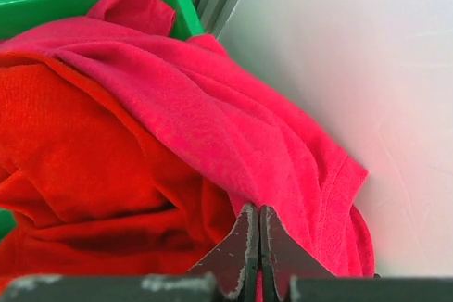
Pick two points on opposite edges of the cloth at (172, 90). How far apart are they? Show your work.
Physical size ≈ 22.8 cm
Edge pixels: (66, 19), (361, 218)
Size in the image = √((361 − 66)² + (218 − 19)²) = 356 px
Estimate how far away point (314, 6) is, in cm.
22.8
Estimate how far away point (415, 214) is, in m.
0.21
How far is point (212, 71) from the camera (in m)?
0.22
